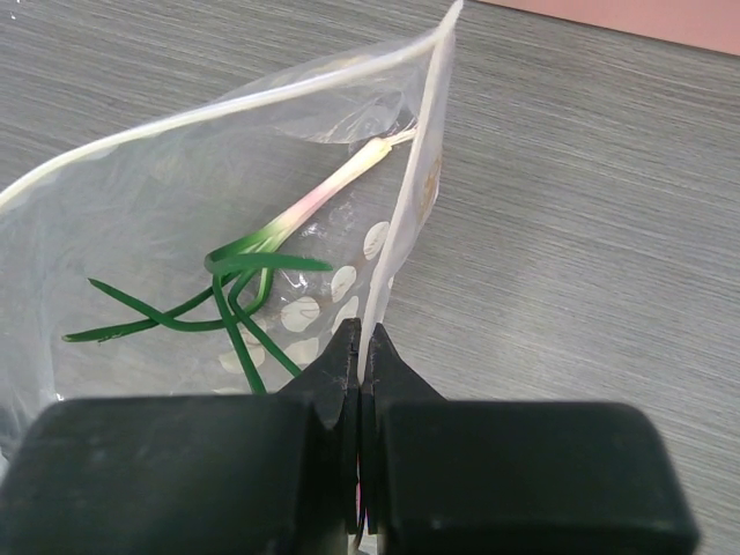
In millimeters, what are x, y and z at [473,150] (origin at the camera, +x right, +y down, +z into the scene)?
(74, -91, 327)

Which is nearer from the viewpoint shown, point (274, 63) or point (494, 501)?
point (494, 501)

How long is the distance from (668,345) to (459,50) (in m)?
0.258

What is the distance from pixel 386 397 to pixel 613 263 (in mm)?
292

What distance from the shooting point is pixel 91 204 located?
0.362 m

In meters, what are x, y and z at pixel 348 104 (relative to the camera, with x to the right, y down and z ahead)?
(-0.017, -0.129, 0.337)

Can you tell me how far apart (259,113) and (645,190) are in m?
0.287

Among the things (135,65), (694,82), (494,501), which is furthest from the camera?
(135,65)

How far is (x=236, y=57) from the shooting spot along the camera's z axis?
34.6cm

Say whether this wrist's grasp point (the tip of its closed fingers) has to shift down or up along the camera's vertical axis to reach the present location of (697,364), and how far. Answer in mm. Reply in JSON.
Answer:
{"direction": "down", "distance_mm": 44}

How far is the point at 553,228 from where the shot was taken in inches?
12.71

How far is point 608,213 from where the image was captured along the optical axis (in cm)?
31.8

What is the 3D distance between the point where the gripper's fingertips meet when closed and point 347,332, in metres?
0.023

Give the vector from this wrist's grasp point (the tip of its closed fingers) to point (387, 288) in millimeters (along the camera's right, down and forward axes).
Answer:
(15, -9, 190)

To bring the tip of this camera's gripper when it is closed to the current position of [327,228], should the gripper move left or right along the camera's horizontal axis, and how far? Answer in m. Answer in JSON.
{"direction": "left", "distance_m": 0.030}

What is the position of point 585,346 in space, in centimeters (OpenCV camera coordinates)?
(15.4, 5.0, 32.4)

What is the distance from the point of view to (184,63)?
0.352 m

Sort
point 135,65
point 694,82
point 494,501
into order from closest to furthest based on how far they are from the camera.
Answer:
point 494,501
point 694,82
point 135,65

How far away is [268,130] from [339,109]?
2.24 inches

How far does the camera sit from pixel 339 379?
0.301 ft

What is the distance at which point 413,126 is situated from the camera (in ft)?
1.085

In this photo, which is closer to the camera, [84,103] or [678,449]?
[678,449]

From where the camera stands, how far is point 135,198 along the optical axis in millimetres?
358

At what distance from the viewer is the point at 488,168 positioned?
0.327 metres

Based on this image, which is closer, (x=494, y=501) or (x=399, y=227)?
(x=494, y=501)

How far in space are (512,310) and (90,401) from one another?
1.049 ft
